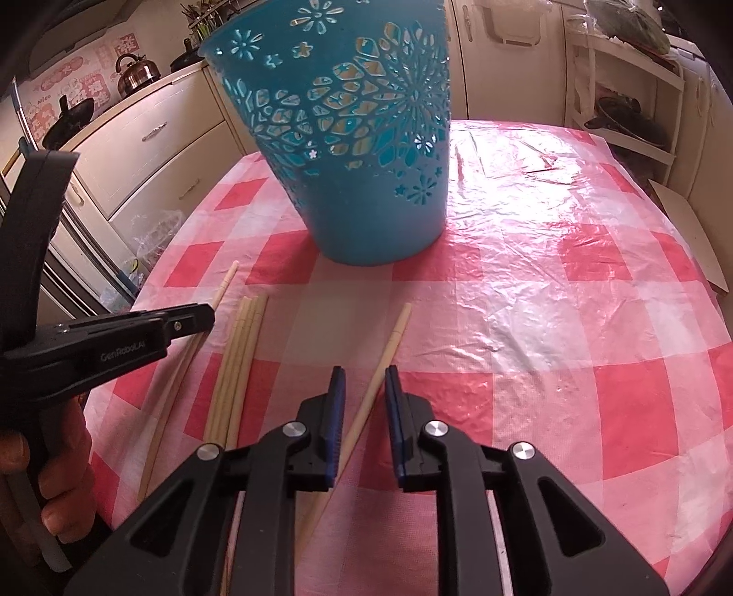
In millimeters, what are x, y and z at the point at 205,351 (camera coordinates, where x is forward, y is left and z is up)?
(163, 107, -30)

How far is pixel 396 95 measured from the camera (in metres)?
0.092

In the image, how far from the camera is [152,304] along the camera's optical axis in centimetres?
20.8

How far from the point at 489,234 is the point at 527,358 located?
0.090 metres

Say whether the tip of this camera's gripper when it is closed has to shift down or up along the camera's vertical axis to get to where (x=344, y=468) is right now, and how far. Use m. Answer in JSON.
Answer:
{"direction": "down", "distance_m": 0.033}

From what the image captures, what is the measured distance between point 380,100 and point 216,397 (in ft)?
0.559

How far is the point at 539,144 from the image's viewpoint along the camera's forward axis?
23.3cm

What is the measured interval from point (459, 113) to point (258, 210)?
0.923 m

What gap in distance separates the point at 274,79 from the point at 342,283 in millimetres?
121

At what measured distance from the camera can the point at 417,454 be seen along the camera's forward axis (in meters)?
0.071

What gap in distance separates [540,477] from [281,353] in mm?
136

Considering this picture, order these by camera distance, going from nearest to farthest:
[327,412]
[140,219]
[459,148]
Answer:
[327,412] → [459,148] → [140,219]

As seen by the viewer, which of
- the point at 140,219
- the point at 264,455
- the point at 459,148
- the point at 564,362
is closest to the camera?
the point at 264,455

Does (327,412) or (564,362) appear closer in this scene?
(327,412)

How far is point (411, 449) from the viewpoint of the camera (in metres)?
0.073

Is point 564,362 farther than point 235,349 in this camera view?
No

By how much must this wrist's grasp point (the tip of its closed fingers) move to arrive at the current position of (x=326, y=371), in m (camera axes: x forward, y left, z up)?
(0.010, 0.021, 0.004)

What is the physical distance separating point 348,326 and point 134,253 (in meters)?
1.016

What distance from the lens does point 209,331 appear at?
173 mm

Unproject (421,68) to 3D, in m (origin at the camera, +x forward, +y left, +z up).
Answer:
(0.086, -0.023, 0.101)

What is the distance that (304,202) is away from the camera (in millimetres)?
146

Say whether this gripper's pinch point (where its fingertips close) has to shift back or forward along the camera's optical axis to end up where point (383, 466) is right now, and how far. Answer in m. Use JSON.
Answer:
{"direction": "back", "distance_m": 0.024}

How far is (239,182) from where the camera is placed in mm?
310

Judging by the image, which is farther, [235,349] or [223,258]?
[223,258]

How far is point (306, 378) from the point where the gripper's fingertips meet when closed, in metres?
0.033

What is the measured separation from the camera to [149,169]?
772mm

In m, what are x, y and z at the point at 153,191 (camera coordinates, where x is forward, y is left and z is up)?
(0.821, 0.855, 0.462)
